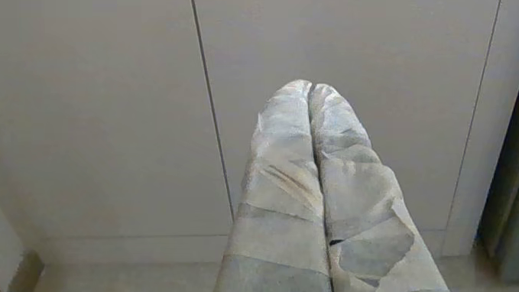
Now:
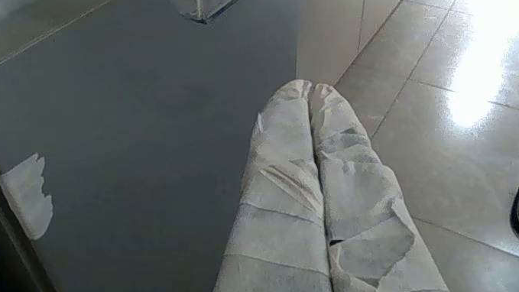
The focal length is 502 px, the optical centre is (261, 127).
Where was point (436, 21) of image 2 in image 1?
out of view
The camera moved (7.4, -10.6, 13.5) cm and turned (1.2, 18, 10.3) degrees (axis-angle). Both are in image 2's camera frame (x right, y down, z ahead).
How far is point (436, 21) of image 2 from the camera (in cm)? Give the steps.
In image 1: out of view, so can't triangulate
Depth by eye ≈ 178.8 cm
